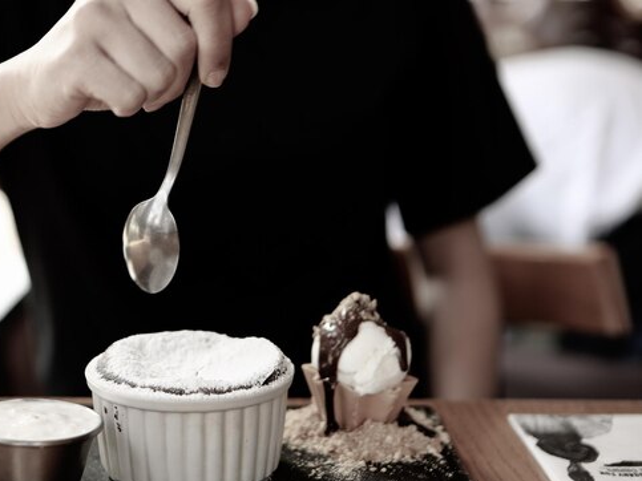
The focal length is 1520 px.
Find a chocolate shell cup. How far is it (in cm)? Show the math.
Location: (359, 403)
Edges: (310, 392), (404, 404)
Size in the image = √((404 − 310)² + (404 − 392)²) = 95 px
Actual size ≈ 4.7 cm
Distance = focal length × actual size ÷ size in the image = 1520 × 4.7 ÷ 95 = 75.2 cm
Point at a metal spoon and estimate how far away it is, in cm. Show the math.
Location: (157, 217)
Edges: (141, 286), (194, 73)
Size in the image = √((194 − 141)² + (286 − 73)²) = 219 px
Actual size ≈ 11.0 cm
Distance = focal length × actual size ÷ size in the image = 1520 × 11.0 ÷ 219 = 76.3 cm
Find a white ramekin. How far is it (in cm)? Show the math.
Location: (190, 437)
Edges: (97, 437), (281, 437)
Size in the image = 281 − 97 = 184 px
Actual size ≈ 8.2 cm
Distance = focal length × actual size ÷ size in the image = 1520 × 8.2 ÷ 184 = 67.7 cm
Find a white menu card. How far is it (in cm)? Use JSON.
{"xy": [592, 468], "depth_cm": 71.0}
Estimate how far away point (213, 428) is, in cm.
67.7
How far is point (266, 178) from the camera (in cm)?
96.2
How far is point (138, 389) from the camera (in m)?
0.675
